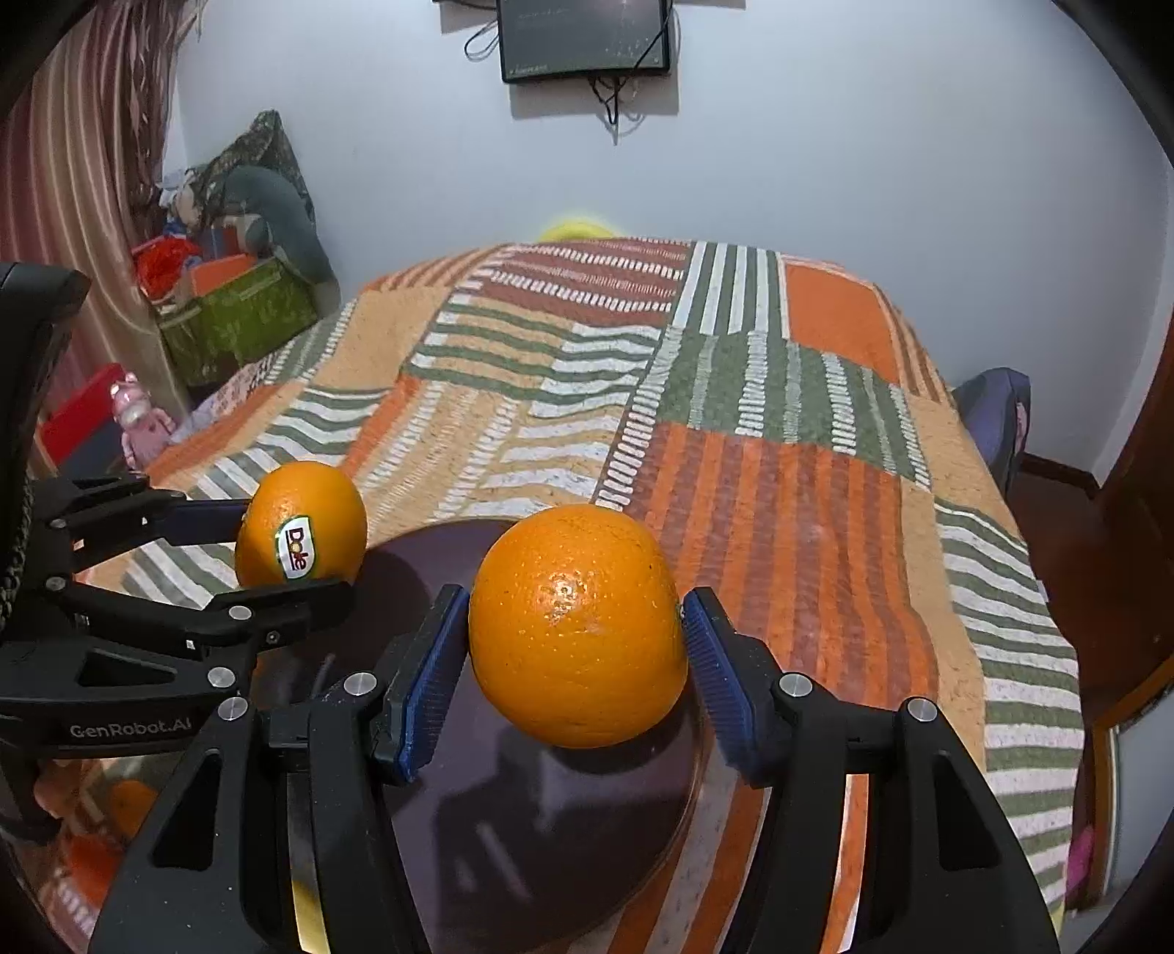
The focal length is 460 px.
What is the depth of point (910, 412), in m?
0.294
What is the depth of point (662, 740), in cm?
14.0
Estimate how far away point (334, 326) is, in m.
0.414
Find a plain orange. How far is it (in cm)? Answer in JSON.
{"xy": [576, 624], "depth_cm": 9.6}
